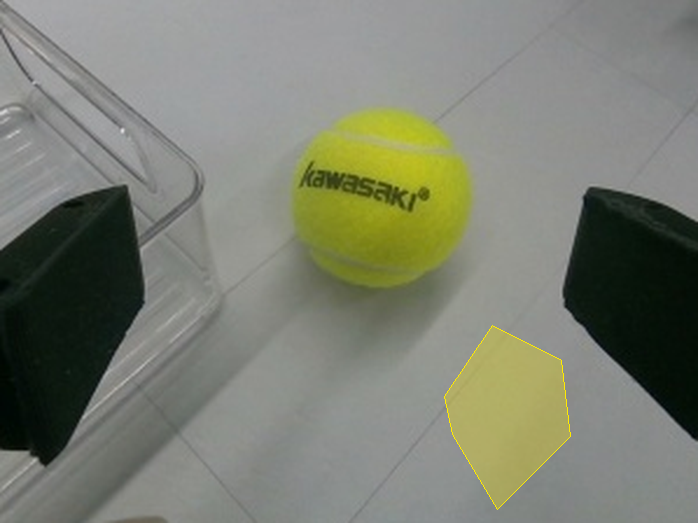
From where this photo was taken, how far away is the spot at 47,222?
77 millimetres.
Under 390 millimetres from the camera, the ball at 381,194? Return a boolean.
True
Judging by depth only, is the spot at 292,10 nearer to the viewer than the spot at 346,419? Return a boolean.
False
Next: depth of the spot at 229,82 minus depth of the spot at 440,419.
67 millimetres.
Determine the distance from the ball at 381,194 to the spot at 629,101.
203 millimetres.
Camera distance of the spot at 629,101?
287 millimetres.
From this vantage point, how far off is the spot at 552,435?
192 millimetres.
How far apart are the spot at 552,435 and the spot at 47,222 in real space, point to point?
182 millimetres.
